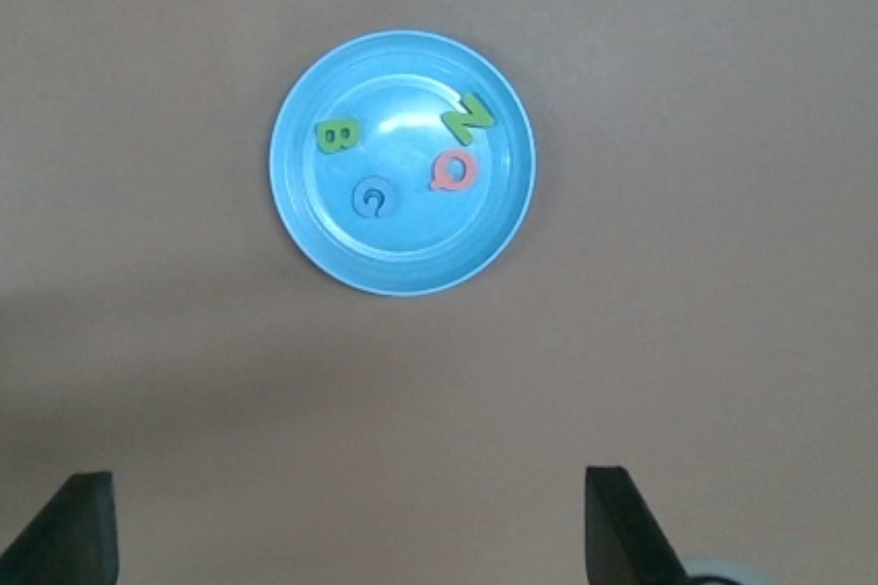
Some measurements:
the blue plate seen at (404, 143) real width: 7.8 in
